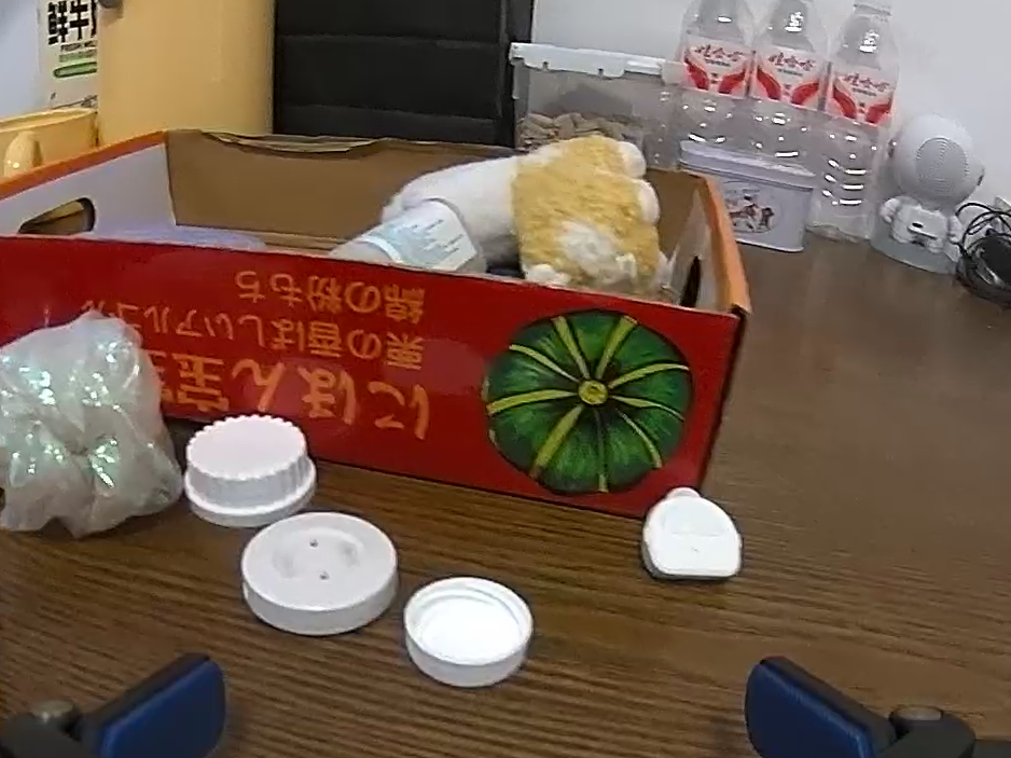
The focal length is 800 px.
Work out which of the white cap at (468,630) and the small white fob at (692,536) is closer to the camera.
the white cap
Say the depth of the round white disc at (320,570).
approx. 19.7 cm
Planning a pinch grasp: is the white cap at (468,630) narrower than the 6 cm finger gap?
yes
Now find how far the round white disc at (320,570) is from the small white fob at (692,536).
approx. 10.1 cm
